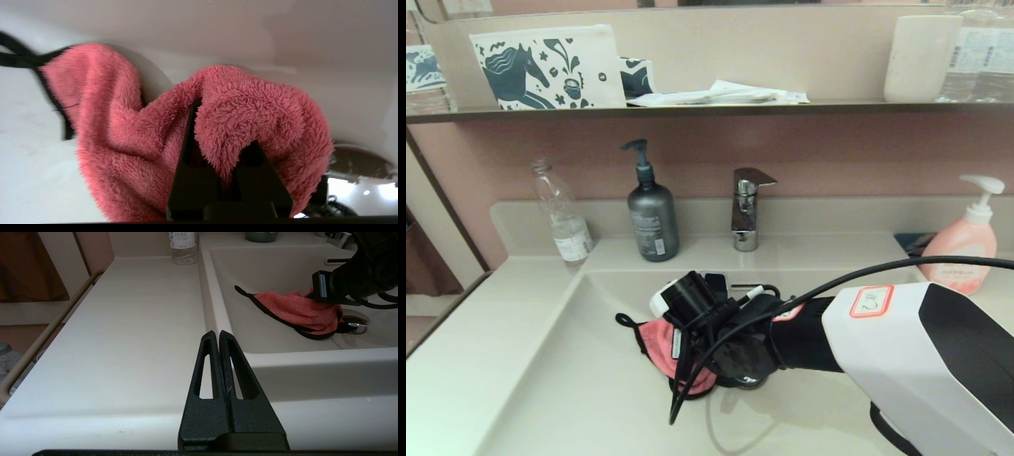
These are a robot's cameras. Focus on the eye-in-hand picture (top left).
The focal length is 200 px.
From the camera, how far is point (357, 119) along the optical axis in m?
0.126

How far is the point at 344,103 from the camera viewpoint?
0.126 m

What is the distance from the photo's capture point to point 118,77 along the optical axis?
0.130 metres

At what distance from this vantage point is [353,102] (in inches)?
4.92
